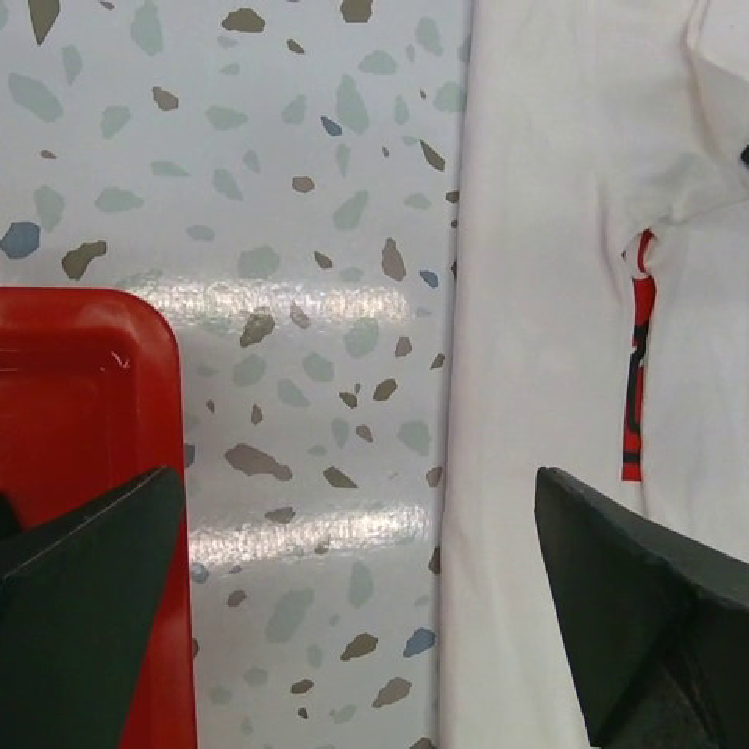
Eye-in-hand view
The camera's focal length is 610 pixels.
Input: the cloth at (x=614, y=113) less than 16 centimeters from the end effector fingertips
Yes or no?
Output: No
